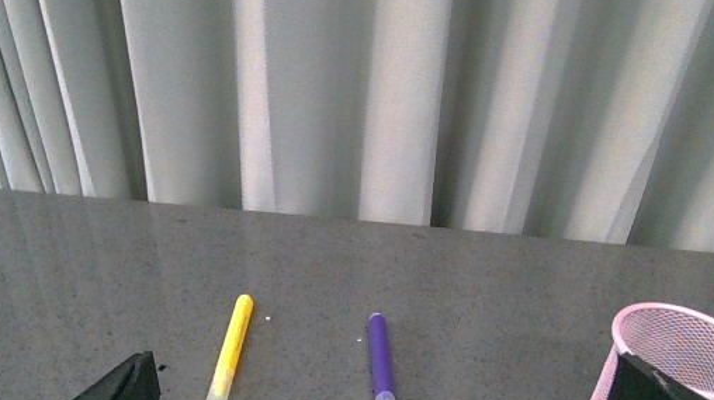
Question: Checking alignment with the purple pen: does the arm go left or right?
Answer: Right.

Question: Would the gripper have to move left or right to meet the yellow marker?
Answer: Left.

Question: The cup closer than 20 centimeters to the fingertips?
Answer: Nope.

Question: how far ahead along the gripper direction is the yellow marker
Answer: Roughly 28.0 centimeters.

